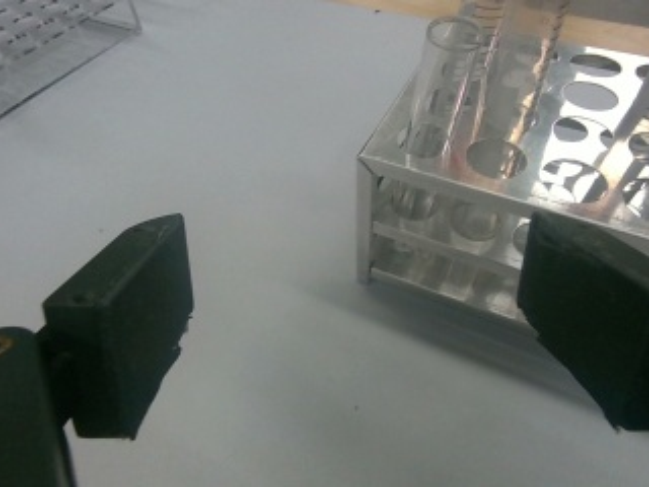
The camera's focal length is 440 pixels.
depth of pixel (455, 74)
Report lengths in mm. 160
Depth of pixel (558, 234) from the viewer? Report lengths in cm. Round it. 9
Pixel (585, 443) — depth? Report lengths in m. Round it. 0.15
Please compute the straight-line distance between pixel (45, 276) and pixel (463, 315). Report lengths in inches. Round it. 8
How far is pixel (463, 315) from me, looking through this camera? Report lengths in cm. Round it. 19
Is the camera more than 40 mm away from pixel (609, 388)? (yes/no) yes
